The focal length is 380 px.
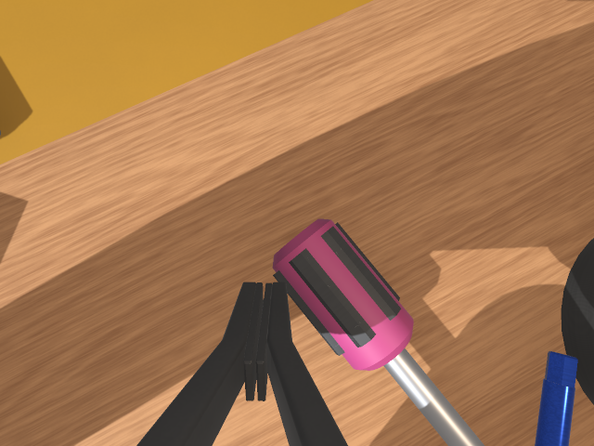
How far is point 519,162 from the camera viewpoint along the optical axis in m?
0.155

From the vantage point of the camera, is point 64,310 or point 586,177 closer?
point 64,310

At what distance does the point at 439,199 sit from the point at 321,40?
8.2 centimetres

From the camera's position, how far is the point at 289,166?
0.148 metres

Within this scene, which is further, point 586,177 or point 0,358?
point 586,177

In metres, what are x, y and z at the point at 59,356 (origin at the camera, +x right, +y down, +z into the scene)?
(-0.084, 0.047, 0.133)

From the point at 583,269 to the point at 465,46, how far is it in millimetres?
102

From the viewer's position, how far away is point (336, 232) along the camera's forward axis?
12.0cm

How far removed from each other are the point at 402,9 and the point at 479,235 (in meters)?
0.101

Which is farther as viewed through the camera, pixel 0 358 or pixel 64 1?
pixel 64 1

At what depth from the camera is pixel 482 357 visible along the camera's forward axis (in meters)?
0.143

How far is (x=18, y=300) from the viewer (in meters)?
0.135

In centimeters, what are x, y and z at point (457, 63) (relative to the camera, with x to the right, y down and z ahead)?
(6.8, -6.7, 15.9)

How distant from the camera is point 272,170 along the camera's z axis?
0.148m

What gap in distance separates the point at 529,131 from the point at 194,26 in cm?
14.6

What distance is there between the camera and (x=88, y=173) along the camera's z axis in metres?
0.143

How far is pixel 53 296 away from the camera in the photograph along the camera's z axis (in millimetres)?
136

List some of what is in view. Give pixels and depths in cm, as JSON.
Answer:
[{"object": "screwdriver", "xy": [361, 317], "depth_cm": 11.5}]
